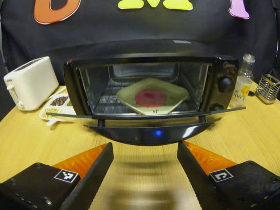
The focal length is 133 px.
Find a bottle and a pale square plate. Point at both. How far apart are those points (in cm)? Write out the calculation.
Bottle: pixel (243, 80), depth ≈ 28.7 cm
Pale square plate: pixel (132, 96), depth ≈ 30.6 cm
Difference in the image plane ≈ 29.6 cm
Depth difference = 30.6 - 28.7 = 1.9 cm
Total distance = √(difference in the image plane² + depth difference²) = √(29.6² + 1.9²) = 29.7 cm
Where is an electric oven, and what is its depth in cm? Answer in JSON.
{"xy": [148, 86], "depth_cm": 34.1}
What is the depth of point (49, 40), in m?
0.434
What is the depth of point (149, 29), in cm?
48.6
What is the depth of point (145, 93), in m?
0.315
